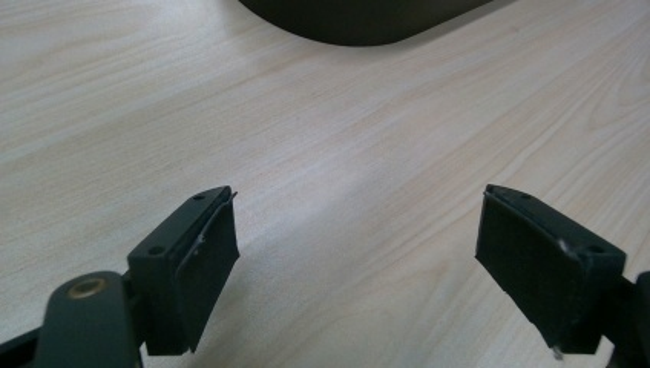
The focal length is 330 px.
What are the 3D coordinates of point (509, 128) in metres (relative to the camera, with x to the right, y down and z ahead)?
(0.102, -0.031, 0.183)

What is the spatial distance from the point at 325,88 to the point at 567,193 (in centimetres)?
13.7

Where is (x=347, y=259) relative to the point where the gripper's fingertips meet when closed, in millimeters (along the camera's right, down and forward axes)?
(-1, 23, 20)

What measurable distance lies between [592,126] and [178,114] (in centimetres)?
23.2

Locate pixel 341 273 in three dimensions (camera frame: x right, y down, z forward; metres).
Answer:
(0.006, 0.035, 0.130)

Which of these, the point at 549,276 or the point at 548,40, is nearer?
the point at 549,276

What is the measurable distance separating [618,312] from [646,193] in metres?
0.177

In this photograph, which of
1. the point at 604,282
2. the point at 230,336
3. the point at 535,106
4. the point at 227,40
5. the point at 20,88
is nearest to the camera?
the point at 604,282

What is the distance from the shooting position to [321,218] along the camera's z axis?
13.8 cm

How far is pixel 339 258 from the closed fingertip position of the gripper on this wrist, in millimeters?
29

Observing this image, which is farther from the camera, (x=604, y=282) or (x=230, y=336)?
(x=230, y=336)

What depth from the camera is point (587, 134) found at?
0.641ft

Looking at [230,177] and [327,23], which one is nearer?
[230,177]

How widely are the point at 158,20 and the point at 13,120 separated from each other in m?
0.076

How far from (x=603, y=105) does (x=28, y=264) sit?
30.3 cm

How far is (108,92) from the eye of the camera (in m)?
0.141

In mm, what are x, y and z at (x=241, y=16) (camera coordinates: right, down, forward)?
(-44, -89, 175)

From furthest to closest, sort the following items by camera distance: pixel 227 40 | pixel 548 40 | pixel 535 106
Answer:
pixel 548 40, pixel 535 106, pixel 227 40

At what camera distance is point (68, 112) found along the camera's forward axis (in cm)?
13.3

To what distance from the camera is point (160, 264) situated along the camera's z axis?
62 mm

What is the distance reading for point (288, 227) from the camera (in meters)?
0.133

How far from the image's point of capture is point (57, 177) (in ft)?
0.402

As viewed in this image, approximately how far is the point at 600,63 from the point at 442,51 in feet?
0.408

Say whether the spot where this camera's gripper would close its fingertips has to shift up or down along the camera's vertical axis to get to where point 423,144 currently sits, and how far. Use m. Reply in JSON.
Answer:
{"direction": "up", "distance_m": 0.027}

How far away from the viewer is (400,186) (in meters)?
0.153

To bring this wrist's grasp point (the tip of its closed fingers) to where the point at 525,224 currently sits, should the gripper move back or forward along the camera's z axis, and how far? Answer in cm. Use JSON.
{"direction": "back", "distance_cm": 3.7}

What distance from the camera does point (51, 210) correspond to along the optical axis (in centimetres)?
11.7
